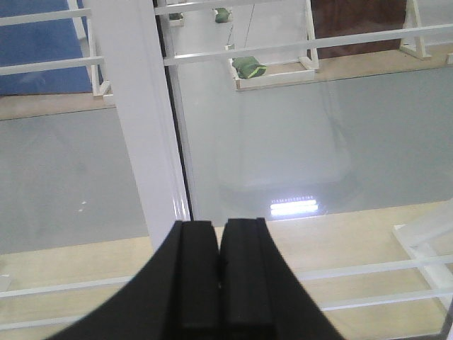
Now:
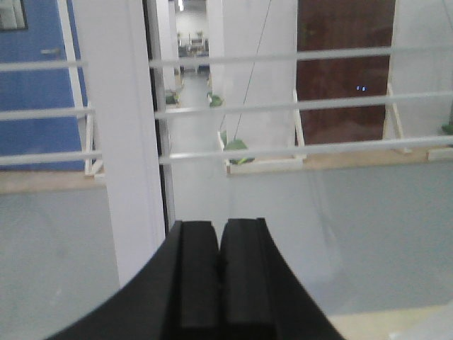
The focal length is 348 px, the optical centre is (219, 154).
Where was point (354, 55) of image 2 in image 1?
out of view
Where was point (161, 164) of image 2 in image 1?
[166, 66]
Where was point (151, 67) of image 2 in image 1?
out of view
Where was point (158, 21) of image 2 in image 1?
out of view
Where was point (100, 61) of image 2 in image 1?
out of view
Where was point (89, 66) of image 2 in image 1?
out of view
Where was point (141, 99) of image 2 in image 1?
out of view
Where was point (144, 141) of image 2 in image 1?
[144, 37]
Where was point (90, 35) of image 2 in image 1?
out of view
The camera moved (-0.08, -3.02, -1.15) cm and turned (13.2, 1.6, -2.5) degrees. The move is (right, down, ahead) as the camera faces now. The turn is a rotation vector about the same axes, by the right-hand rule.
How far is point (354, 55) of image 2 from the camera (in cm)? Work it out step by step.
Match in image 1: out of view, so can't triangulate
Estimated depth ≈ 49.4 cm
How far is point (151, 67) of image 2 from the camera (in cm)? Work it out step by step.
Match in image 1: out of view, so can't triangulate
Estimated depth ≈ 47.2 cm
